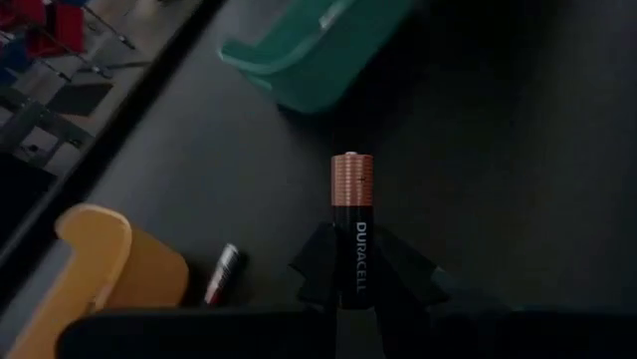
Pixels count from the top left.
Please tell me the depth of the copper-ended battery near [352, 165] as seen from the camera. Report lengths in mm. Return JSON.
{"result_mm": 99}
Can you estimate how long the copper-ended battery near [352, 165] is? Report lengths in mm. Return JSON.
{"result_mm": 46}
Give your best guess for how wide the copper-ended battery near [352, 165] is. Report lengths in mm. Return JSON.
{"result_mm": 11}
